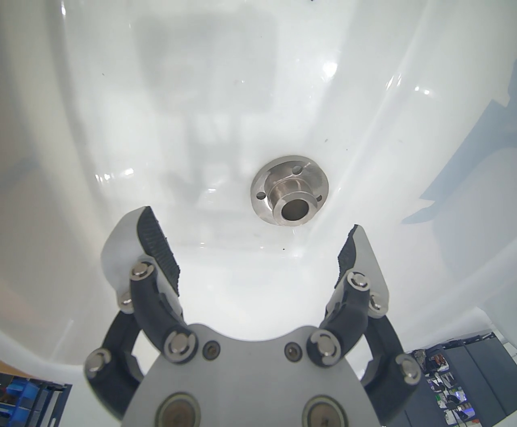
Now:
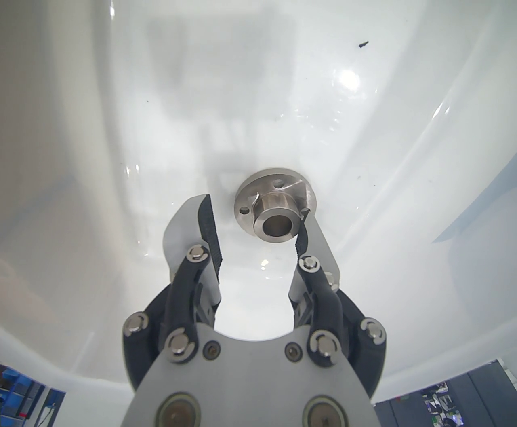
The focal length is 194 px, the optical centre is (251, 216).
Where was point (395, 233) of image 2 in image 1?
[371, 201]
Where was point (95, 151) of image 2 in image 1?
[52, 131]
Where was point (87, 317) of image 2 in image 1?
[60, 305]
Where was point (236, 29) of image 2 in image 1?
out of view
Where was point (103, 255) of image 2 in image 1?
[76, 245]
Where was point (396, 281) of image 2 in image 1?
[379, 253]
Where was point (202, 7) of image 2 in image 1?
out of view
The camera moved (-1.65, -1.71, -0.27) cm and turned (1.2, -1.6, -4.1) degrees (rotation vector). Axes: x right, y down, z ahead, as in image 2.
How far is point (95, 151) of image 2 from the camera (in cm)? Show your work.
Match in image 1: (52, 131)
Lens distortion: too large to triangulate
Depth by eye ≈ 11.4 cm
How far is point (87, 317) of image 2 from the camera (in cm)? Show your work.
Match in image 1: (60, 305)
Lens distortion: too large to triangulate
Depth by eye ≈ 13.1 cm
